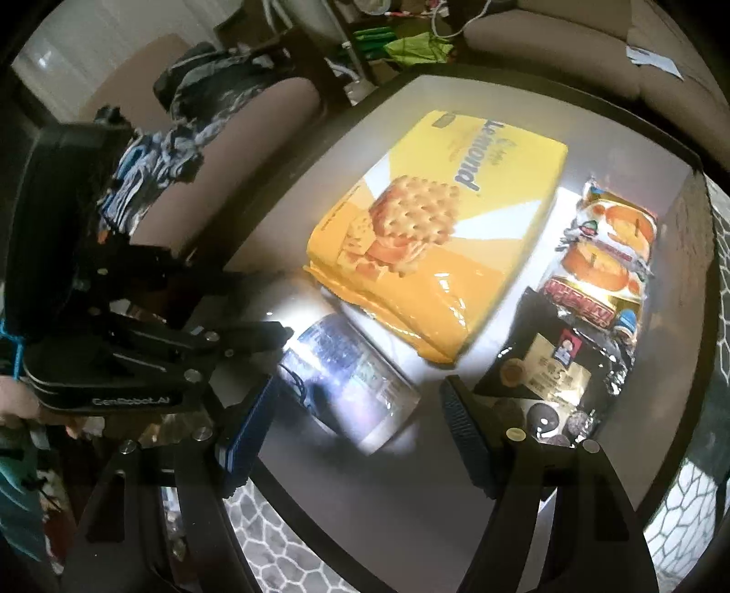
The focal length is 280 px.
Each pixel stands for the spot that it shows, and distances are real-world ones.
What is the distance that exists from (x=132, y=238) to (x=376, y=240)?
75.6 centimetres

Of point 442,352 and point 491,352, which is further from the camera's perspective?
point 491,352

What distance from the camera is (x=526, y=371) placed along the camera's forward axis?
0.523 feet

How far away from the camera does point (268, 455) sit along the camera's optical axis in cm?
12.6

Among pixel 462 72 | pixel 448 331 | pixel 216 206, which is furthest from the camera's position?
pixel 216 206

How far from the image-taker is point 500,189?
175mm

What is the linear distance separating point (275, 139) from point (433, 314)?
68.9 cm

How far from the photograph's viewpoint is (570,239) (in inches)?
6.92

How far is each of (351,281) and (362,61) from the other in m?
1.227

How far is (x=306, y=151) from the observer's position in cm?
19.7

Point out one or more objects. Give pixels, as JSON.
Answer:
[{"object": "beige sofa", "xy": [592, 37]}]

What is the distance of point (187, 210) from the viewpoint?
57.3cm

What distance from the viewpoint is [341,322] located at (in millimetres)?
192

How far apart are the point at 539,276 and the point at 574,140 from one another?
132 millimetres

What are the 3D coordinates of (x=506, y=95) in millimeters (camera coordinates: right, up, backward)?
(132, 185, -173)

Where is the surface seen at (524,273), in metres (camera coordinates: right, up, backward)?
(0.139, 0.025, -0.204)

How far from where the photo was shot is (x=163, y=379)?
0.276 feet

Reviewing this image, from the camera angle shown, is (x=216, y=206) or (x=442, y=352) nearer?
(x=442, y=352)
